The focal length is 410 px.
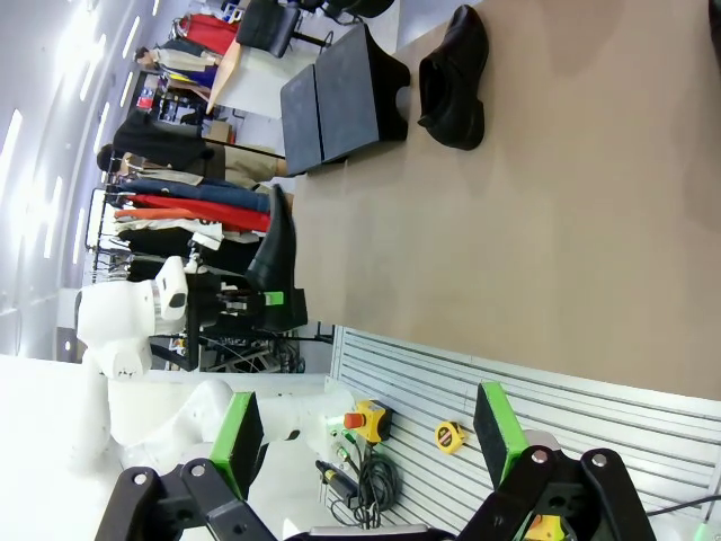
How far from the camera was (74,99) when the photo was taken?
12.714 feet

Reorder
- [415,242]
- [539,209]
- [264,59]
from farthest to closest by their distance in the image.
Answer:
[264,59], [415,242], [539,209]

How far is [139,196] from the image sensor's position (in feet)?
5.593

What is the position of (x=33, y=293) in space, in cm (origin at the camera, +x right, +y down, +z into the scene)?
(-370.4, 17.4, 360.3)

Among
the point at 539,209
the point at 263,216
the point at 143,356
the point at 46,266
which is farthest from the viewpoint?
the point at 46,266

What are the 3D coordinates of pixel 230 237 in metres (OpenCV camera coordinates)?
(-0.643, -0.204, 1.968)

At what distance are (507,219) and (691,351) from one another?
0.297 m

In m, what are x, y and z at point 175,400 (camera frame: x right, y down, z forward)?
(-0.889, 0.590, 1.782)

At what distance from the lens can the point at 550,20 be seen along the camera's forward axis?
18.04 inches

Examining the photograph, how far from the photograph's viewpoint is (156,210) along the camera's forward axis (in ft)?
5.592

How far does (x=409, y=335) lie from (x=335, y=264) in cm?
30.4

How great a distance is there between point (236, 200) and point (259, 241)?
27.0cm

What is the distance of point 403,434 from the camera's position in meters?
0.870

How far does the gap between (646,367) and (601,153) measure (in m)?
0.246

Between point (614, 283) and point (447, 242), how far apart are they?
0.924 ft

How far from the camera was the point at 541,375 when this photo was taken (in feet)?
1.971

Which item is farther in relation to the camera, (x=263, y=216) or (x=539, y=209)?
(x=263, y=216)

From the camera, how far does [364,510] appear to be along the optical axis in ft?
2.954

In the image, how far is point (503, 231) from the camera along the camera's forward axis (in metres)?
0.530

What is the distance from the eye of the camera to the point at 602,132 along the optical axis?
40.4 centimetres

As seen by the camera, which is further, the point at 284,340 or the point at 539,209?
the point at 284,340

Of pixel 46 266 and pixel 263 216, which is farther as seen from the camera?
pixel 46 266

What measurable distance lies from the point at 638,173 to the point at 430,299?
36.9 centimetres
